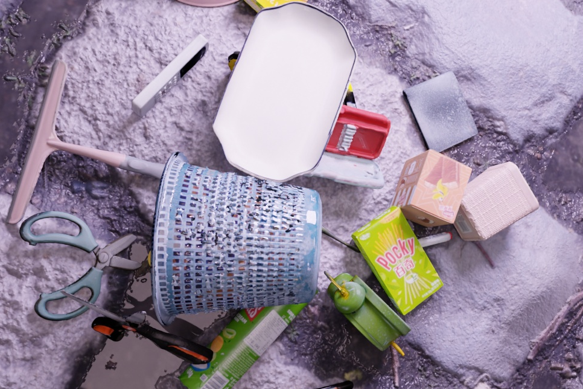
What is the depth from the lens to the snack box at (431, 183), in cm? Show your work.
Edge pixels: (441, 153), (417, 223)
True span across the line of sight ≈ 11.7 cm
Span in pixels = √((441 - 417)² + (223 - 153)²) = 74 px
Focal length ≈ 550 px
Depth = focal length · true span / span in pixels = 550 · 11.7 / 74 = 87.0 cm
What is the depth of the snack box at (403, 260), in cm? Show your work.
Edge pixels: (373, 218), (424, 300)
True span across the line of sight ≈ 15.4 cm
Span in pixels = √((424 - 373)² + (300 - 218)²) = 97 px
Depth = focal length · true span / span in pixels = 550 · 15.4 / 97 = 87.3 cm
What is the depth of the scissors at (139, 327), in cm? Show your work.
Edge pixels: (62, 292), (213, 356)
True span across the line of sight ≈ 21.1 cm
Span in pixels = √((213 - 62)² + (356 - 292)²) = 164 px
Depth = focal length · true span / span in pixels = 550 · 21.1 / 164 = 70.8 cm
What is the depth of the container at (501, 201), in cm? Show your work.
Edge pixels: (453, 225), (526, 181)
True span across the line of sight ≈ 14.0 cm
Span in pixels = √((526 - 453)² + (225 - 181)²) = 85 px
Depth = focal length · true span / span in pixels = 550 · 14.0 / 85 = 90.6 cm
